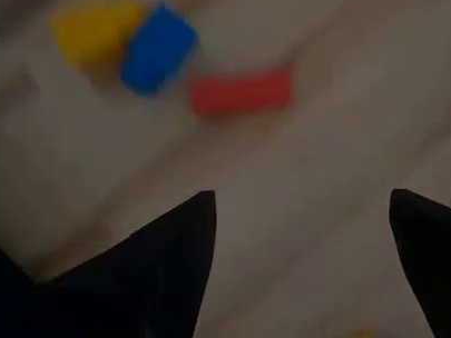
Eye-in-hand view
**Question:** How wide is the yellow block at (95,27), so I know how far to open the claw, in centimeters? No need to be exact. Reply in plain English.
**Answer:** The yellow block at (95,27) is roughly 5 centimeters across.

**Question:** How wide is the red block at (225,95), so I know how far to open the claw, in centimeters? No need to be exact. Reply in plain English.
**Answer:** The red block at (225,95) is roughly 3 centimeters across.

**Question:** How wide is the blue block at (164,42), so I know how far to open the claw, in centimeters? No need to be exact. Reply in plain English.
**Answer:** The blue block at (164,42) is roughly 4 centimeters across.

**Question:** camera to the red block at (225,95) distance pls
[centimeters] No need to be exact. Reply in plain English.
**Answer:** From the lens, the red block at (225,95) is about 27 centimeters away.

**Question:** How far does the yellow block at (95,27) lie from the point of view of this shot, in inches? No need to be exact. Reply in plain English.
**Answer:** From the viewpoint of this photo, the yellow block at (95,27) is 9 inches away.

